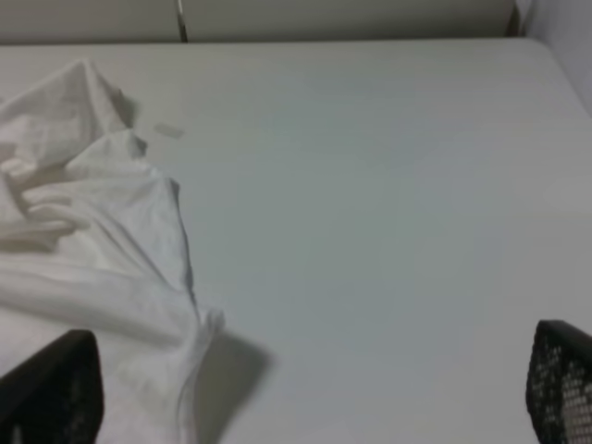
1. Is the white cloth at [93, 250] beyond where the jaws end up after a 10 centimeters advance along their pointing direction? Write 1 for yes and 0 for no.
1
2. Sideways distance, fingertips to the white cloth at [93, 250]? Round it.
Looks like 6 inches left.
